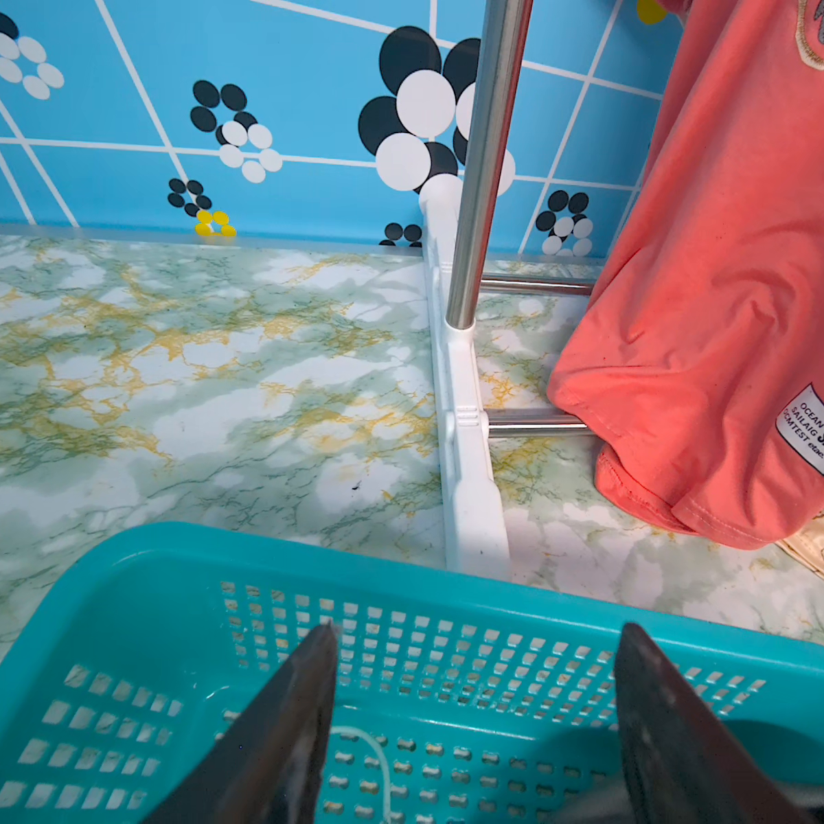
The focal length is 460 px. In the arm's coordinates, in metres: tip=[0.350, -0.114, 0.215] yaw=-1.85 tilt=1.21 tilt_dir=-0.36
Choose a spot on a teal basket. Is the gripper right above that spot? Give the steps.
Teal basket: at (163, 630)
Going straight down, the gripper lands at: (392, 759)
Error right in the image ~ -0.111 m
Error up in the image ~ 0.037 m
Image right, in the arm's axes = (cos(yaw), sin(yaw)) = (cos(-1.85), sin(-1.85)) = (-0.276, -0.961)
Image up, in the arm's axes = (-sin(yaw), cos(yaw)) = (0.961, -0.276)
Move = error right * image right + error up * image up = -0.111 * (-0.276, -0.961) + 0.037 * (0.961, -0.276) = (0.066, 0.096) m
Goal = tip + move = (0.350, -0.114) + (0.066, 0.096) = (0.416, -0.018) m
Length of the move = sqrt(0.066**2 + 0.096**2) = 0.116 m
Lined up (within 0.02 m)? 0.116 >= 0.02, so no
